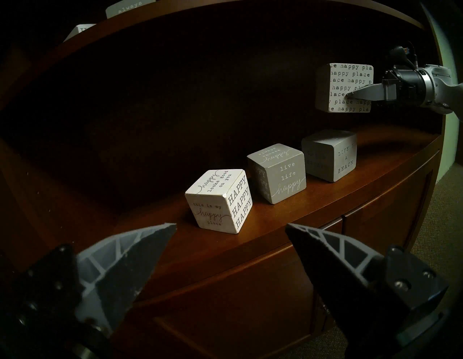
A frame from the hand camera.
(1) How broad is the cube at (219, 200) in cm? Leave out the unit.
Solution: 11.1
